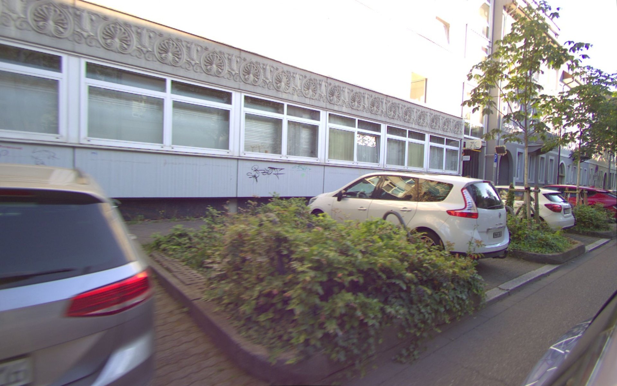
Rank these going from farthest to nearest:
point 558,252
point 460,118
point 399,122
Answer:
point 460,118 → point 399,122 → point 558,252

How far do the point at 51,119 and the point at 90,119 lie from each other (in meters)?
0.72

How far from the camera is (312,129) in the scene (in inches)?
453

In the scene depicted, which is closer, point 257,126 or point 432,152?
point 257,126

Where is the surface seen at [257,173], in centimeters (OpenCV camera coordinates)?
(-144, -47, 982)

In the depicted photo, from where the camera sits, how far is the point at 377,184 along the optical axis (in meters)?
6.44

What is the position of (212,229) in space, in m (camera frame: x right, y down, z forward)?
(-1.73, 0.72, 5.99)

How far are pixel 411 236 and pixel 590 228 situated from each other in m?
8.06

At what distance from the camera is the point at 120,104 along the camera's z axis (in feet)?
25.4

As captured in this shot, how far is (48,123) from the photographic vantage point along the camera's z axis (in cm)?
688

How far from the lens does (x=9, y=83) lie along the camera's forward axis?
655cm

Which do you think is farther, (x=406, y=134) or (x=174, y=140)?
(x=406, y=134)

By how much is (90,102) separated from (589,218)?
47.9ft

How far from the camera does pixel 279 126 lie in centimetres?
1054

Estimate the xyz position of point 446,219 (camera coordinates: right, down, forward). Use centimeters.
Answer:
(235, 48, 529)

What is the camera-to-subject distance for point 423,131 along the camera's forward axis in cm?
1523

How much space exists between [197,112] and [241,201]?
2753mm

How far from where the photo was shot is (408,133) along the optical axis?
14.6 meters

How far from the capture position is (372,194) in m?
6.57

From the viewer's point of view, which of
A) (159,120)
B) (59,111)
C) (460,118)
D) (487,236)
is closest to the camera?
(487,236)

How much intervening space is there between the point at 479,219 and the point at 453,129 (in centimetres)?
1339

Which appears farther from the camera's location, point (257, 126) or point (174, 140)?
point (257, 126)

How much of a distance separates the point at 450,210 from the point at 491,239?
816mm
